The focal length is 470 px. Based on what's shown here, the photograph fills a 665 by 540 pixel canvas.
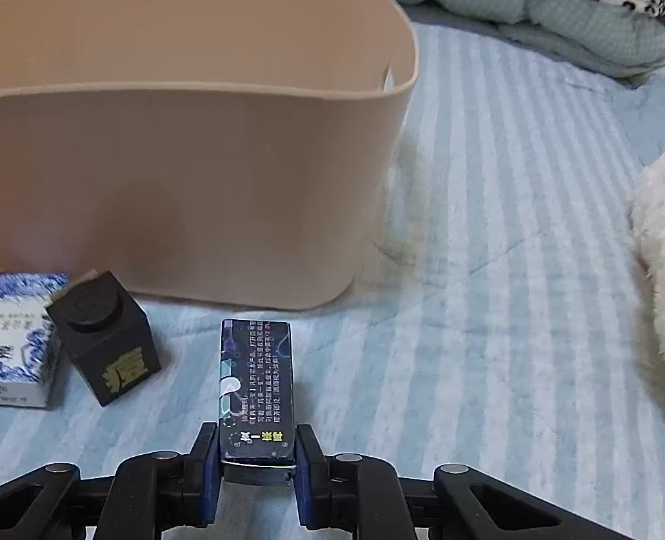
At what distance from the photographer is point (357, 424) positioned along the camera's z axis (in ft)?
0.615

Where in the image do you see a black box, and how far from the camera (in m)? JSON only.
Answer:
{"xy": [106, 339], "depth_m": 0.158}

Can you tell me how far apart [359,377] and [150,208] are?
0.109 metres

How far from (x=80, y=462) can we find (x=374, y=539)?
0.142 m

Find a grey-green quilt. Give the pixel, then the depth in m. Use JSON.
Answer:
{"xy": [550, 15], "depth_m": 0.551}

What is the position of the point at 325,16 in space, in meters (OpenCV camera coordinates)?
(0.001, -0.165, 0.286)

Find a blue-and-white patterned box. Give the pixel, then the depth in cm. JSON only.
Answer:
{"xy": [9, 348], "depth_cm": 16.2}

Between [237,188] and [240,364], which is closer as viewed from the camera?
[240,364]

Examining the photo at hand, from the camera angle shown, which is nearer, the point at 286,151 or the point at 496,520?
the point at 496,520

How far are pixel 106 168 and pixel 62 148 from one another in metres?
0.018

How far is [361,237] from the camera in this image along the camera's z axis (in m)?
0.201

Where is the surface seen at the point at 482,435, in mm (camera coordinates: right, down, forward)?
(65, 68, 190)

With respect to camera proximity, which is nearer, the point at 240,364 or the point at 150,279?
the point at 240,364

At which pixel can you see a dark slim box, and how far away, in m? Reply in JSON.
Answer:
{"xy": [257, 382], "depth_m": 0.125}

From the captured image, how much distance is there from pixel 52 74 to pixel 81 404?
0.274 metres

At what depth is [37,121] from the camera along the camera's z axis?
138 mm

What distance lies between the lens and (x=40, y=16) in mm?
275

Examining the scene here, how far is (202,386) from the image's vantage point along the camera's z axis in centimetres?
18.7

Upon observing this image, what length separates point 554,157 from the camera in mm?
365

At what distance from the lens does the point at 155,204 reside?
0.169 metres

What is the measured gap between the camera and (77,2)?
0.274 meters
